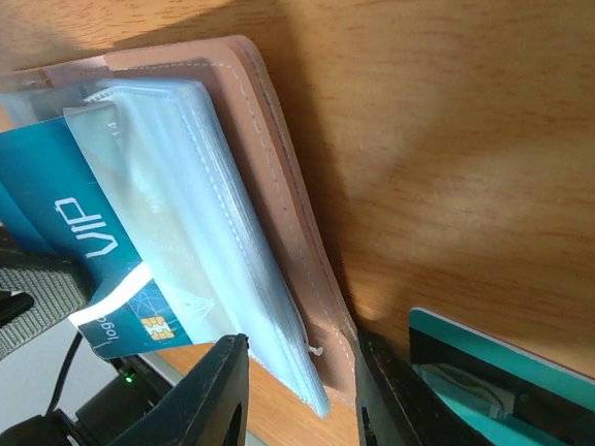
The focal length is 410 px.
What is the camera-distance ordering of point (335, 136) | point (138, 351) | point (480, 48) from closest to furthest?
point (480, 48), point (335, 136), point (138, 351)

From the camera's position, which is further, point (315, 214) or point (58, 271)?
point (58, 271)

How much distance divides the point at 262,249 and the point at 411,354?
0.127 feet

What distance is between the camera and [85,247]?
0.12 m

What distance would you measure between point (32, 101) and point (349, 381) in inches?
5.03

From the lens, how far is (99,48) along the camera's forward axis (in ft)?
0.33

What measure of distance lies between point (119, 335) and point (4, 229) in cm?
5.0

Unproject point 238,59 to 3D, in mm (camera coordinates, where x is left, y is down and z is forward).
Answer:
(9, -25, 62)

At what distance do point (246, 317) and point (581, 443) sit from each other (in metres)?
0.07

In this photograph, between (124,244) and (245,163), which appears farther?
(124,244)

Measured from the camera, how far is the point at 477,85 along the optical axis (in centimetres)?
4.6

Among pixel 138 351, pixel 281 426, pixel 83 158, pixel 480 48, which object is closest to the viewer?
pixel 480 48

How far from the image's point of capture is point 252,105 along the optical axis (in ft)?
0.21

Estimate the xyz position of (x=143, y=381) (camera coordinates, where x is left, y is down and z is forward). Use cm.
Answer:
(14.5, 14.8, 38.3)

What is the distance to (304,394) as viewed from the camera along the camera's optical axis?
0.11m

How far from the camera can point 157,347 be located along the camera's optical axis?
5.56 inches

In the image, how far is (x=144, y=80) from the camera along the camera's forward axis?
7.9cm

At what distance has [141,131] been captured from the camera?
0.09 m

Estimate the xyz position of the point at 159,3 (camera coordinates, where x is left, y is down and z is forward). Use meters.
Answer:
(0.026, -0.042, 0.075)

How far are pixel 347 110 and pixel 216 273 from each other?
0.06 metres

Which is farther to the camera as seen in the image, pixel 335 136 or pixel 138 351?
pixel 138 351

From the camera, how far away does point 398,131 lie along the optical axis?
5.7cm
